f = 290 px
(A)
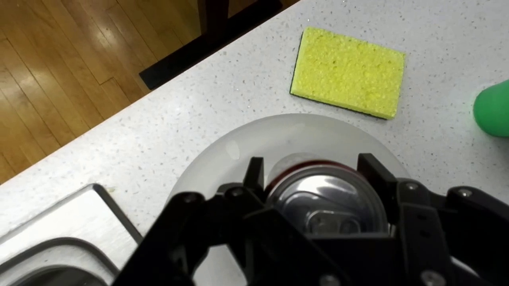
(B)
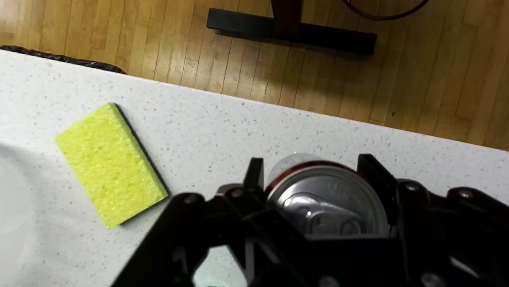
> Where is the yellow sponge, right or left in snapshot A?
right
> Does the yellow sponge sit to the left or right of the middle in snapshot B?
left
